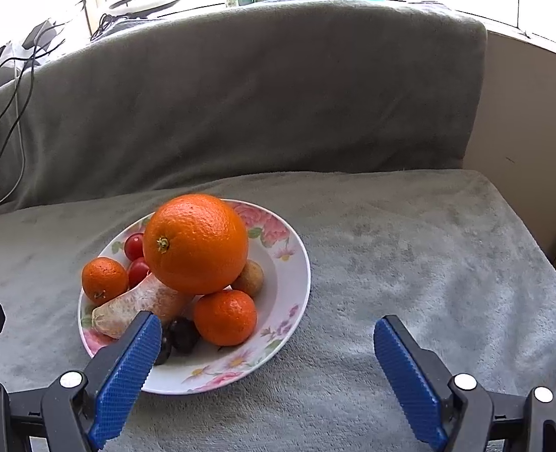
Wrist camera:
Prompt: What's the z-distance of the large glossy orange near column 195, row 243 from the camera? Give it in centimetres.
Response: 16 cm

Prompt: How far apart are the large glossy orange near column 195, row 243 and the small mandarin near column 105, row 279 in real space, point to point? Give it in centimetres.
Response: 9 cm

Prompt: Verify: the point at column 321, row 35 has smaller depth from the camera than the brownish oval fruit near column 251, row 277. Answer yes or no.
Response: No

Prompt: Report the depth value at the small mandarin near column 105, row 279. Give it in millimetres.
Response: 195 mm

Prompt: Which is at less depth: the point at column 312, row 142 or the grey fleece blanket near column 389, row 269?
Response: The grey fleece blanket near column 389, row 269

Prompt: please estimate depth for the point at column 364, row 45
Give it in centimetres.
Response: 28 cm

